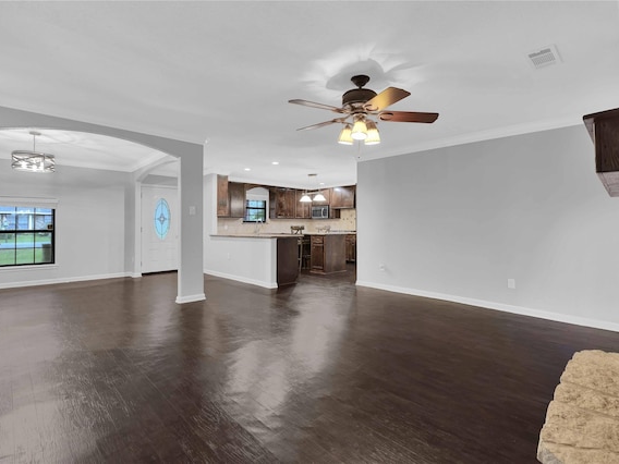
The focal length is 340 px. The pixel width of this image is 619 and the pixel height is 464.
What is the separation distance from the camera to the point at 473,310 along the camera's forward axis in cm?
445

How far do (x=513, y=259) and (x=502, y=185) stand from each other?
1007mm

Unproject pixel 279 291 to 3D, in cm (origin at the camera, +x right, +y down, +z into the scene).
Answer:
(-52, 105, 595)

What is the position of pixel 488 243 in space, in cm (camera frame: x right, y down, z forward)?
(251, 16, 459)

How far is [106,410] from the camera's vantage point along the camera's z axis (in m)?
2.17

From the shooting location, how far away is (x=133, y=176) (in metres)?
7.69

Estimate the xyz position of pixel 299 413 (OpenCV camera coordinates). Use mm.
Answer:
(-60, 1117, 2075)

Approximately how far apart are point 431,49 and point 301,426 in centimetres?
275

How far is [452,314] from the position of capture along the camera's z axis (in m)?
4.30

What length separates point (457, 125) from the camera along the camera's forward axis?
14.3ft

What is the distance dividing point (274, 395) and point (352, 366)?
75 cm

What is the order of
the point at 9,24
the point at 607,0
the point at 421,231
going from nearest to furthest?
the point at 607,0
the point at 9,24
the point at 421,231

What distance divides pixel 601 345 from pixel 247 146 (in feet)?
17.2

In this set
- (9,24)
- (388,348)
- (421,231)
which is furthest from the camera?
(421,231)

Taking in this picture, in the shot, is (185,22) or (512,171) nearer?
(185,22)

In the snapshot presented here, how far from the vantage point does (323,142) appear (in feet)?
17.4

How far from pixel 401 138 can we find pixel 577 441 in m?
4.57

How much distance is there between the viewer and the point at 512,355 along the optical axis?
293cm

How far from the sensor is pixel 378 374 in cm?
261

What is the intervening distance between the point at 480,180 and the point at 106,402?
4.84 m

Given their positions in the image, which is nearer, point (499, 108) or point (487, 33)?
point (487, 33)

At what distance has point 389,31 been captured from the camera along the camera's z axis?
2.30m
